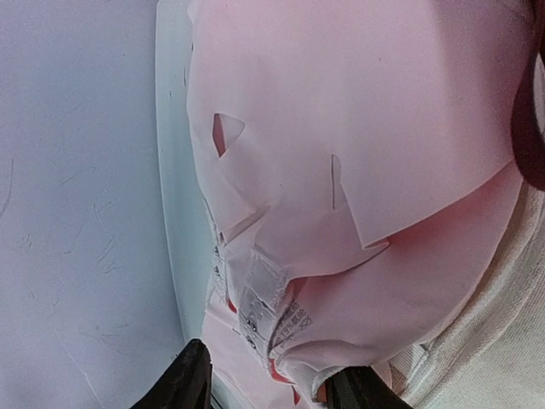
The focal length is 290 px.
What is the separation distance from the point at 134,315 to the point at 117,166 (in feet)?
0.893

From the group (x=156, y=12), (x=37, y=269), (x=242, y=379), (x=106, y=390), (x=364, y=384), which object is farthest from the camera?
(x=106, y=390)

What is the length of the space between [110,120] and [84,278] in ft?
0.880

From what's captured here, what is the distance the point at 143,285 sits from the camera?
1.597 ft

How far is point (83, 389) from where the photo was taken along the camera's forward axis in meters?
0.433

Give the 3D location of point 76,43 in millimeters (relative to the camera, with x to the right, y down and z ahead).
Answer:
(-311, -263, 358)

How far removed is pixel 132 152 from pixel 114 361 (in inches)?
15.84

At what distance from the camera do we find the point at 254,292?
0.103m

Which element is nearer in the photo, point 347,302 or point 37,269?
point 347,302

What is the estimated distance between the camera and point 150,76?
0.440m

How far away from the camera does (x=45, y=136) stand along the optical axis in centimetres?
36.1

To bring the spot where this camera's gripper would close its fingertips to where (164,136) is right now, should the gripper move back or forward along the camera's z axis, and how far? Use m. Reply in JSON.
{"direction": "forward", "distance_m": 0.324}

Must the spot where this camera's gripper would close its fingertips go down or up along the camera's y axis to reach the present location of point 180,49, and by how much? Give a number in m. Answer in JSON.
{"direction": "up", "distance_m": 0.248}

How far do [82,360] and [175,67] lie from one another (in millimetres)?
537

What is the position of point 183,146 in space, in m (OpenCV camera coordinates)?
(-0.103, -0.072, 0.349)

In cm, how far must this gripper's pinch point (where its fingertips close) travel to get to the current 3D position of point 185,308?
42.2

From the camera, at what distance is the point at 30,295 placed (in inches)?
14.55

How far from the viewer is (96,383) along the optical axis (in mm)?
449

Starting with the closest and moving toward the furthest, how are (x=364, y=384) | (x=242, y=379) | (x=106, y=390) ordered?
(x=364, y=384) < (x=242, y=379) < (x=106, y=390)

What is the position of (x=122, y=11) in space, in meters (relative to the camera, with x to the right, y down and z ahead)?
(-0.249, -0.334, 0.388)

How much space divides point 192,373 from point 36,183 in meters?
0.457

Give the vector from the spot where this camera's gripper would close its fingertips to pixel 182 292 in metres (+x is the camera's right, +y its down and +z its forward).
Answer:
(-0.143, 0.097, 0.375)

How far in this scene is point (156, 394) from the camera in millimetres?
60

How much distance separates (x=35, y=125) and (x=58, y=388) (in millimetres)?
497

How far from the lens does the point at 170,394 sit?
0.197 feet

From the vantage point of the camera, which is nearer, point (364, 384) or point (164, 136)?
point (364, 384)

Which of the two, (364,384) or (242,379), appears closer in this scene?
(364,384)
